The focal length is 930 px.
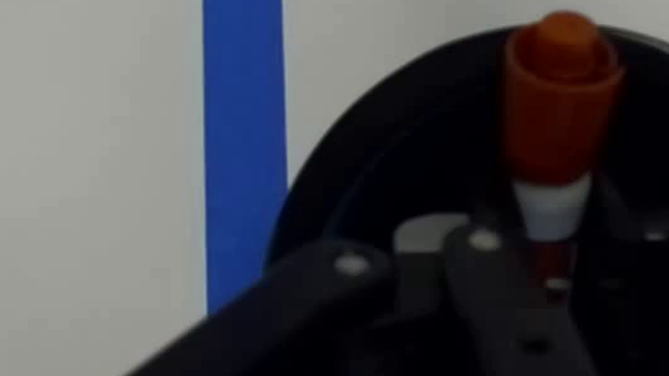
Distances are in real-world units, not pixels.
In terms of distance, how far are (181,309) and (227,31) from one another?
3.18 inches

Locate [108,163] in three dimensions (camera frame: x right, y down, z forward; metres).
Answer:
(-0.066, -0.008, 0.276)

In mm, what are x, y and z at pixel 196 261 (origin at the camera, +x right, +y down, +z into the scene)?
(-39, 20, 269)

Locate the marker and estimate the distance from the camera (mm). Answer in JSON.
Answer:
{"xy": [561, 128], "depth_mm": 138}

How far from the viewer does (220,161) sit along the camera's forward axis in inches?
10.61

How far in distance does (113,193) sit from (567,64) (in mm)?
173

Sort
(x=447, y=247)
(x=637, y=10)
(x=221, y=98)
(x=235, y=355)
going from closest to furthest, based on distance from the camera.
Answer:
(x=235, y=355) < (x=447, y=247) < (x=637, y=10) < (x=221, y=98)

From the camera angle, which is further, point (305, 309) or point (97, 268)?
point (97, 268)

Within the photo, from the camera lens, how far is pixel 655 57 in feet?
0.536

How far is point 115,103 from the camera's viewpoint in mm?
277

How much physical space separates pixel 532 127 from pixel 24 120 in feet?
0.615

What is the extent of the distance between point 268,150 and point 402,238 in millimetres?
122

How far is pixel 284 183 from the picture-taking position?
26.6cm

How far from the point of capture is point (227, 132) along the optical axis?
10.62 inches

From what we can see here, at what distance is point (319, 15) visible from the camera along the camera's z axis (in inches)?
10.51

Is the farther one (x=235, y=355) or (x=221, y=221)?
(x=221, y=221)

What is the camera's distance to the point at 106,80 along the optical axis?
0.278 m

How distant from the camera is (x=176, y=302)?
26.9 cm
